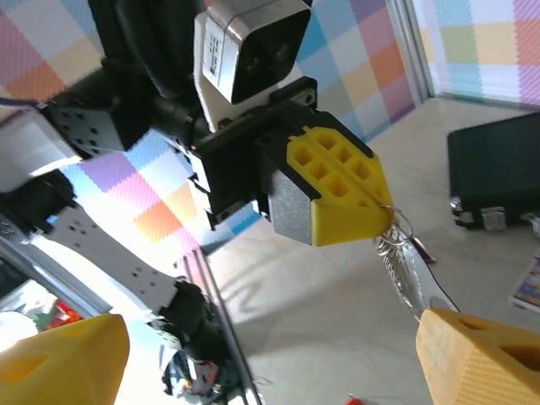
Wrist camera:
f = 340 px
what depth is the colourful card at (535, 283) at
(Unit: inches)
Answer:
16 inches
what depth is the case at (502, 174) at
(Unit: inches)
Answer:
20 inches
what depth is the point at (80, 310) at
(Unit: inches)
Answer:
32 inches
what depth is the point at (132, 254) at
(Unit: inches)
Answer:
20 inches
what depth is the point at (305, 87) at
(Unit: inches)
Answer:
9 inches
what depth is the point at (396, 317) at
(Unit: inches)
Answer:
19 inches
